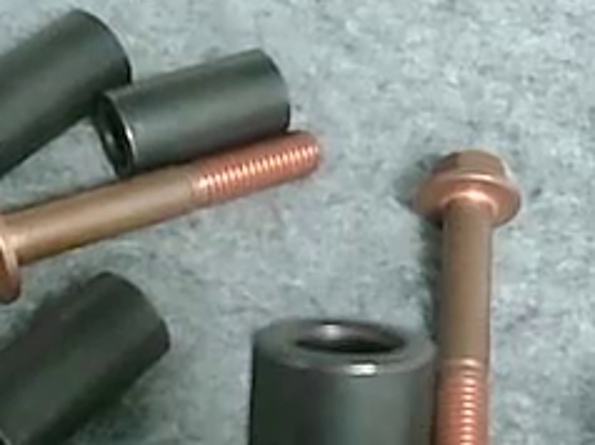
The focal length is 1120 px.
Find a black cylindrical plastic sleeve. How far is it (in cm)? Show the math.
Location: (13, 106)
Opposite edges: (6, 55), (59, 130)
Span in pixels = √((59 − 6)² + (130 − 55)²) = 92 px
Actual span ≈ 1.6 cm
Distance from the camera = focal length × actual span ÷ span in pixels = 1120 × 1.6 ÷ 92 = 19.5 cm
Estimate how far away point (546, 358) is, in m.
0.213
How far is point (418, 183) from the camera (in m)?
0.228
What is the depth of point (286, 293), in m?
0.206
